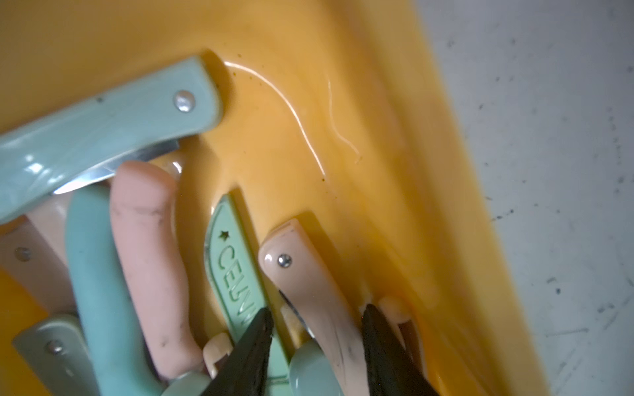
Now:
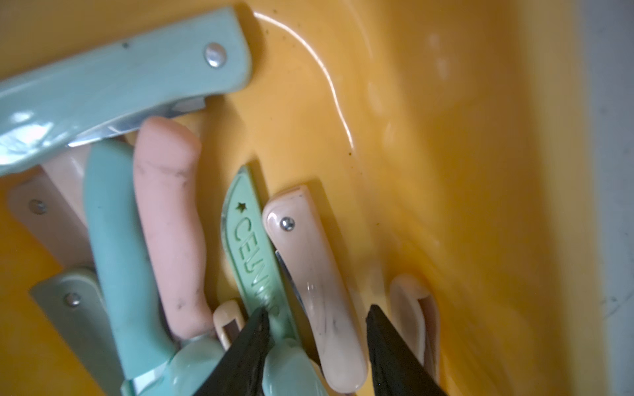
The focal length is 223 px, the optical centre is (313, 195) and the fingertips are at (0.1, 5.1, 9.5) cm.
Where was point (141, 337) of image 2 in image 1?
[126, 380]
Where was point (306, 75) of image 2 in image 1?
[275, 109]
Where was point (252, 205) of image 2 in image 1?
[235, 232]
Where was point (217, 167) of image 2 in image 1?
[196, 200]
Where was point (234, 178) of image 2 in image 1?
[215, 207]
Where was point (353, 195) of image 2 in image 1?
[330, 218]
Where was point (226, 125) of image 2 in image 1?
[201, 161]
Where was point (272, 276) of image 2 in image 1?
[258, 303]
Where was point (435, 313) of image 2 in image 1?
[417, 336]
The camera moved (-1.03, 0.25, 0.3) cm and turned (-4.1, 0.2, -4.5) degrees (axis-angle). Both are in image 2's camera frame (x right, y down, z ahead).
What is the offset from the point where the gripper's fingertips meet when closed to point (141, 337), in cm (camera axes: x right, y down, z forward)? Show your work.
In image 1: (126, 380)
Lens distortion: small
With the camera's turn undone = (126, 380) rotated by (4.1, -0.2, 4.5) degrees = (122, 341)
Disparity in x = 122 - 141 = -19 px
Pixels from centre = 122 - 313 = -191 px
Depth = (focal length · move right - pixels from centre · move ahead) / disparity = (223 · (-1.03) - (-191) · 0.3) / (-19) = (-229.69 - (-57.3)) / (-19) = -172.39 / (-19) = 9.1 cm
Right of the camera ≈ -7.1 cm
Down from the camera ≈ 5.4 cm
From the fingertips = (right, down, depth) - fingertips = (-7.1, 5.4, 9.1) - (0.1, 5.1, 9.5) = (-7.2, 0.3, -0.4) cm
Would the fingertips close on that exact spot? no
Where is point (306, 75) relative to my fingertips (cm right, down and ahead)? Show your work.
In image 1: (275, 109)
Lens distortion: small
With the camera's turn undone = (275, 109) rotated by (4.1, -0.2, 4.5) degrees = (281, 87)
Disparity in x = 281 - 306 = -25 px
Pixels from centre = 281 - 313 = -32 px
Depth = (focal length · move right - pixels from centre · move ahead) / disparity = (223 · (-1.03) - (-32) · 0.3) / (-25) = (-229.69 - (-9.6)) / (-25) = -220.09 / (-25) = 8.8 cm
Right of the camera ≈ -0.3 cm
Down from the camera ≈ -4.4 cm
From the fingertips = (right, down, depth) - fingertips = (-0.3, -4.4, 8.8) - (0.1, 5.1, 9.5) = (-0.4, -9.5, -0.7) cm
Would the fingertips close on that exact spot? no
